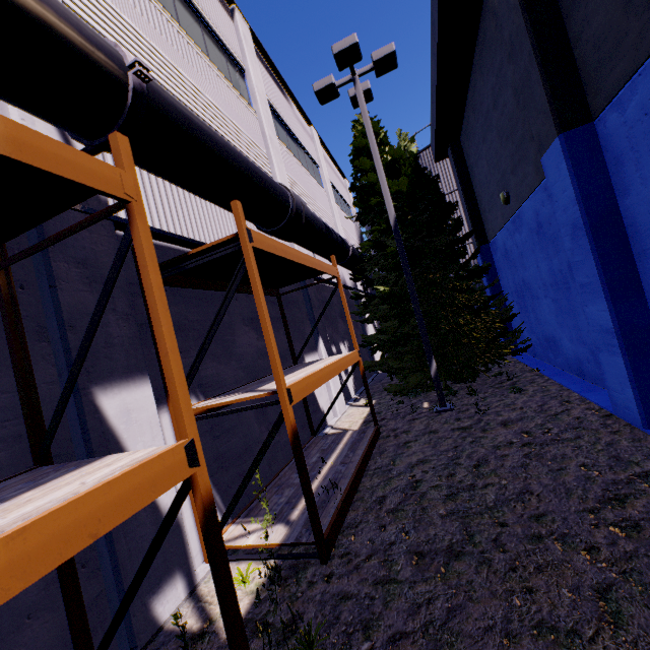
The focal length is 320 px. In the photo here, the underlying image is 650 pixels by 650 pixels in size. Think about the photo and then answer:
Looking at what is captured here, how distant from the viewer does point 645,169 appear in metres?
4.46

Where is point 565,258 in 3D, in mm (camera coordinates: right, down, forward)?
(5621, -1557, 7605)

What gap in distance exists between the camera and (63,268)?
12.1 ft

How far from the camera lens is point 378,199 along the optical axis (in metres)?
11.3

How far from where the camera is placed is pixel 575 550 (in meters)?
3.34

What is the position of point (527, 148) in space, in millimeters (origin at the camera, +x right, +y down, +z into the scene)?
(5007, -4354, 8031)

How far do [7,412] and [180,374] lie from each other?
6.36 ft

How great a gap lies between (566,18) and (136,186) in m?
7.15

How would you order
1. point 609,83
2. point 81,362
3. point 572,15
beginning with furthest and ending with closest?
point 572,15 → point 609,83 → point 81,362

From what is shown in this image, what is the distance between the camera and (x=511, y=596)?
3021 millimetres

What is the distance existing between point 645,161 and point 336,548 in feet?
22.0

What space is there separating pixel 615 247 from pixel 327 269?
5.22 m

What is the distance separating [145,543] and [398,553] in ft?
9.82

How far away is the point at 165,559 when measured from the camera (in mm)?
3943

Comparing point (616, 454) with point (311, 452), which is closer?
point (616, 454)

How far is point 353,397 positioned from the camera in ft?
44.4

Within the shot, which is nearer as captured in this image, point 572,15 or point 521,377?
point 572,15

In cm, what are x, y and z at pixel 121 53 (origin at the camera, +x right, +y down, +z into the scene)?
(-217, -290, 347)

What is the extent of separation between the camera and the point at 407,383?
12.9m

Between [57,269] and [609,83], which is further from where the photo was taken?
[609,83]

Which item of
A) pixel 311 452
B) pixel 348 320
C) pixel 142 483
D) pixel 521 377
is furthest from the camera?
pixel 521 377

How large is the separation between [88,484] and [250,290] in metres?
5.93

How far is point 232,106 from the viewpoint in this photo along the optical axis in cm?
966
